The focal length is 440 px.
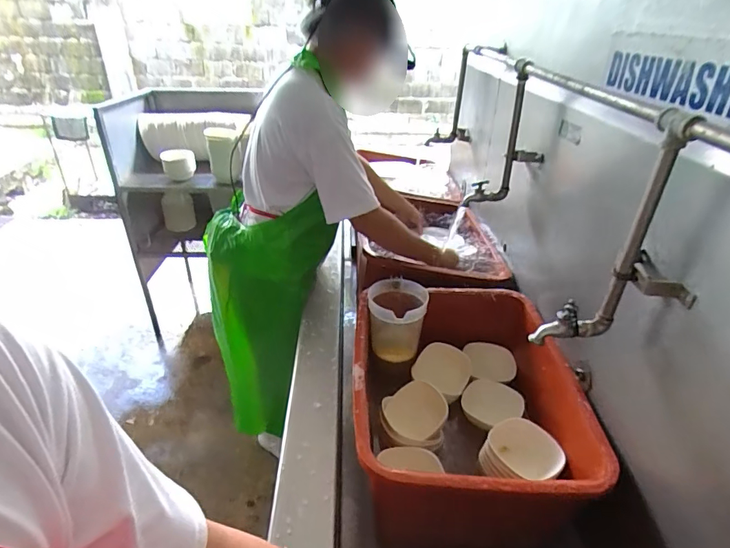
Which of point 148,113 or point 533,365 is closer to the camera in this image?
point 533,365

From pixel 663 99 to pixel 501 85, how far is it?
849mm

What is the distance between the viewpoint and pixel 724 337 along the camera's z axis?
57.4 cm

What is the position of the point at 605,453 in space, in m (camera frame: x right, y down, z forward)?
(0.415, 0.310, 0.761)

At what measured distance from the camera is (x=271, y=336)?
4.808ft

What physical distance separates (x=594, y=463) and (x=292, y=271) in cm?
80.2

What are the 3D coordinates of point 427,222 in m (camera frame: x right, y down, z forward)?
(0.231, -0.190, 1.632)

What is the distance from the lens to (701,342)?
1.988 ft

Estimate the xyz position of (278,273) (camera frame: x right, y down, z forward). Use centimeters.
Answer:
(-24.1, -0.3, 122.5)

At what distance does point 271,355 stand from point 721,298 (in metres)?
1.23

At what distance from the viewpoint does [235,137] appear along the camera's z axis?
6.423 feet

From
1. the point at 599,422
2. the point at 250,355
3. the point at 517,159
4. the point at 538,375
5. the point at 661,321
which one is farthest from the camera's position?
the point at 250,355

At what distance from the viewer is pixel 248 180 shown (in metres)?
1.21

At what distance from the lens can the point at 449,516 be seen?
91.2 centimetres

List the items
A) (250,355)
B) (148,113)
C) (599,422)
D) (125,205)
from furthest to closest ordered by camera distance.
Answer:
(148,113)
(125,205)
(250,355)
(599,422)

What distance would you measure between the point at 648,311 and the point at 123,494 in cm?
74.4

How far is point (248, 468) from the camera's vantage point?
71.30 inches

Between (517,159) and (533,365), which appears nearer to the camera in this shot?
(533,365)

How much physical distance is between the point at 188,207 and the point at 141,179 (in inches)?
9.98

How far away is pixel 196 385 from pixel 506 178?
1.70 meters

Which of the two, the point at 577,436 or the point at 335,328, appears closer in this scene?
the point at 577,436

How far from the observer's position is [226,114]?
2.25m

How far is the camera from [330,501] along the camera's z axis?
763 millimetres
